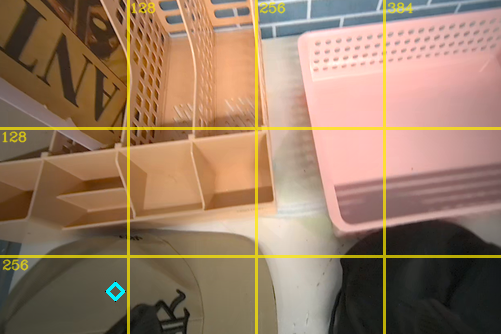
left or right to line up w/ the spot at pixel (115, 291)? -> left
